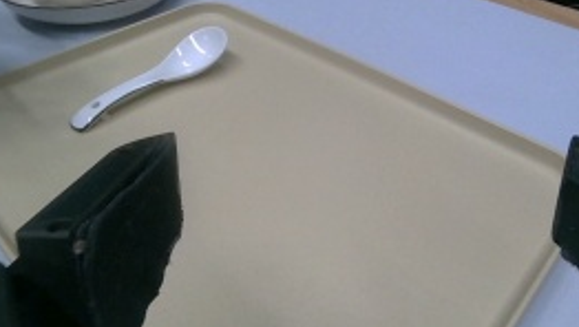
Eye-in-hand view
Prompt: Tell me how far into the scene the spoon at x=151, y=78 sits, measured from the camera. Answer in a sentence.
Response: From where the picture was taken, the spoon at x=151, y=78 is about 0.367 m away.

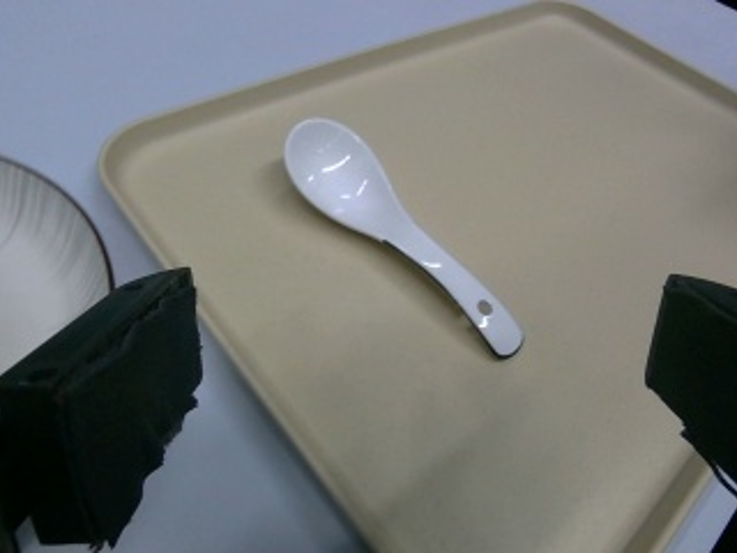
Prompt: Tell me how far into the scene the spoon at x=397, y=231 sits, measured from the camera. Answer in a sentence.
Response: From where the picture was taken, the spoon at x=397, y=231 is about 0.218 m away.

